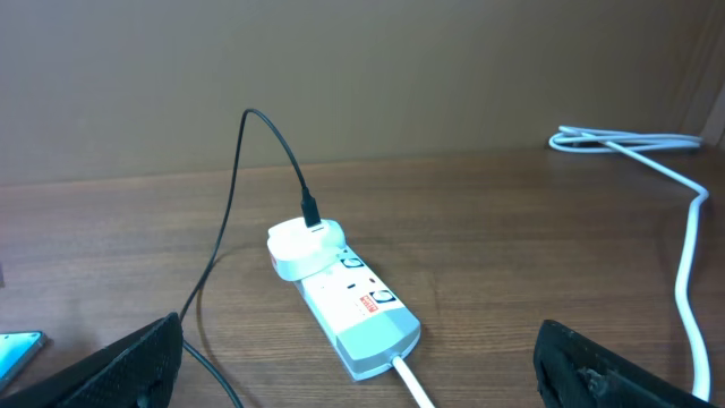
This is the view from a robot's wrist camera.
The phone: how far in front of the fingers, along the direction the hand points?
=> 161 mm
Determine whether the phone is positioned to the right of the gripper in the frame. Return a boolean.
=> False
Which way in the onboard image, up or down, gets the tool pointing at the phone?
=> Down
